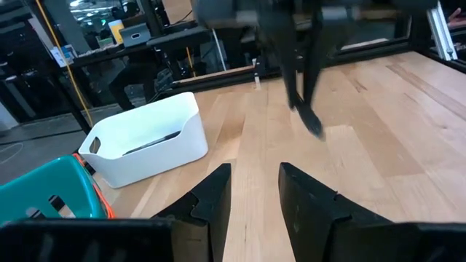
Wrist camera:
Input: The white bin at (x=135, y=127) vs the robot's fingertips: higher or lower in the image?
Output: Higher.
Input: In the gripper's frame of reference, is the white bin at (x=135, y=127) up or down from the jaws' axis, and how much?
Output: 9.7 cm down.
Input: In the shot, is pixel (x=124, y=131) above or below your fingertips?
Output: Above.
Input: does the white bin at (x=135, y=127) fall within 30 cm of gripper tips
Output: No.
